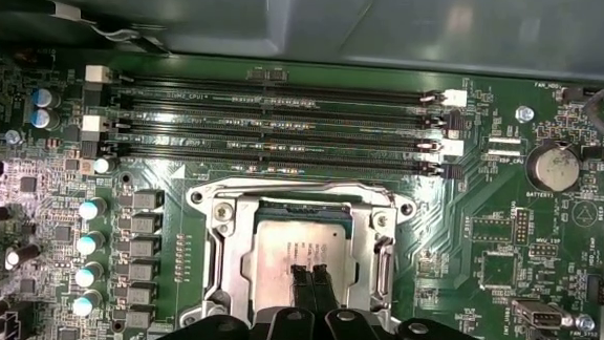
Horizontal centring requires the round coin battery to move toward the left.
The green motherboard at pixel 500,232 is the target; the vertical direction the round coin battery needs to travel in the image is down.
